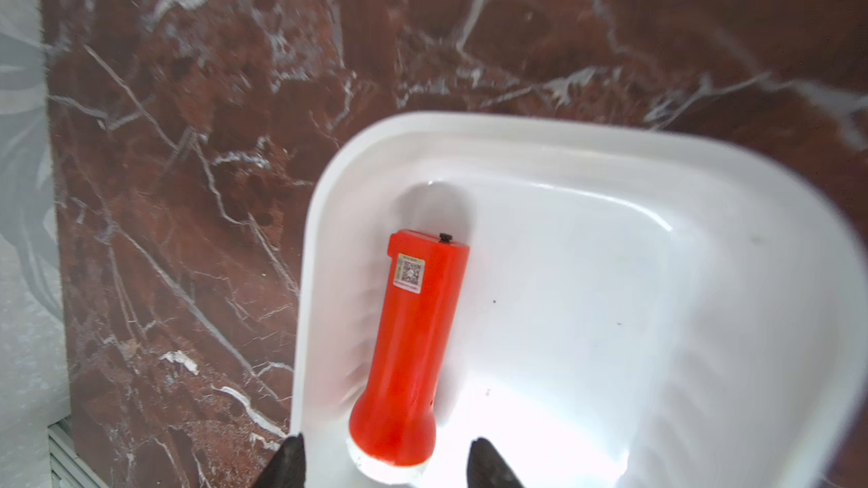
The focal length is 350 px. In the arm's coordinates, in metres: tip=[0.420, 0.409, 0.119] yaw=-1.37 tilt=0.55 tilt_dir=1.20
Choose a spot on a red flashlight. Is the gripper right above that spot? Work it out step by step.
Red flashlight: at (392, 418)
Going straight down, the gripper lands at: (474, 324)
Error right in the image: about -0.029 m
Error up in the image: about -0.038 m
Image right, in the arm's axes = (cos(yaw), sin(yaw)) = (cos(-1.37), sin(-1.37)) = (0.199, -0.980)
Image up, in the arm's axes = (-sin(yaw), cos(yaw)) = (0.980, 0.199)
Move = error right * image right + error up * image up = -0.029 * (0.199, -0.980) + (-0.038) * (0.980, 0.199) = (-0.043, 0.021) m
New position = tip + move = (0.420, 0.409) + (-0.043, 0.021) = (0.377, 0.430) m
Distance to move = sqrt((-0.043)^2 + 0.021^2) = 0.048 m
Lined up (within 0.02 m)? 0.048 >= 0.02, so no
